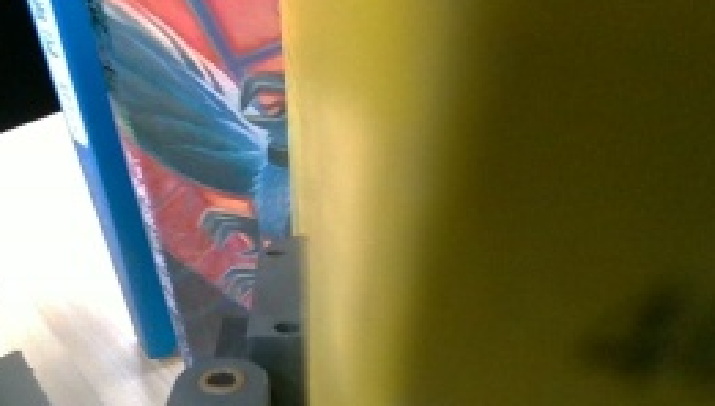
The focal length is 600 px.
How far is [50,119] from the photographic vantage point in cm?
50.8

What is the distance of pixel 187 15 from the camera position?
0.585 ft

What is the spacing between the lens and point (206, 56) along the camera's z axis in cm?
18.8

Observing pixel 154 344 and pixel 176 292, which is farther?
pixel 154 344

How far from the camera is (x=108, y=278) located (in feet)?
1.161

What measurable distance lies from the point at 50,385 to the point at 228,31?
0.705 ft

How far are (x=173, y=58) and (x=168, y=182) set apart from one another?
40mm

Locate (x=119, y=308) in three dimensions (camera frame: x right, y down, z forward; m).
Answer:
(-0.140, 0.062, 0.333)

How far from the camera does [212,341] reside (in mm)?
235

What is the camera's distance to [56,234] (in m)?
0.386

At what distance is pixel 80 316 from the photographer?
327 mm

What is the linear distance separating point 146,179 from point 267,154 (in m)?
0.046

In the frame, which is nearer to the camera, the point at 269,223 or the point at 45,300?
the point at 269,223

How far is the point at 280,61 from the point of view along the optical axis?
206 mm

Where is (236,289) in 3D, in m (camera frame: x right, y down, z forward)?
(-0.048, 0.034, 0.232)

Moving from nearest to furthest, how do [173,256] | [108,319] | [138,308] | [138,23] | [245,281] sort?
1. [138,23]
2. [173,256]
3. [245,281]
4. [138,308]
5. [108,319]

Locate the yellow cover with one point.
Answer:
[571, 198]

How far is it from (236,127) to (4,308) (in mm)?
227
